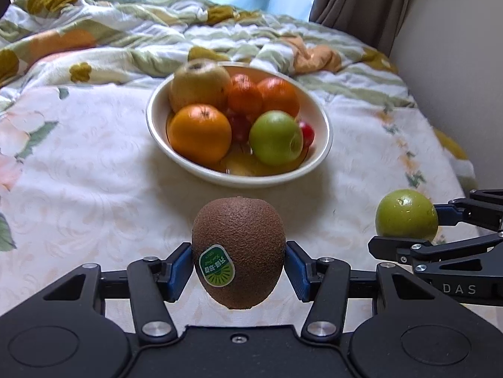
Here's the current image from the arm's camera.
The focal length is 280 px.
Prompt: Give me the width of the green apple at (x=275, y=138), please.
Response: ~4.9 cm

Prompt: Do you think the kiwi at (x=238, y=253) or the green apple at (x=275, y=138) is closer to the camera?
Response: the kiwi

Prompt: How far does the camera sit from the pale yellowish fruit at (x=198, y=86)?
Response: ~26.1 cm

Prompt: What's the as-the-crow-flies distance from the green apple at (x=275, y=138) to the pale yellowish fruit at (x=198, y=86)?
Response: ~9.2 cm

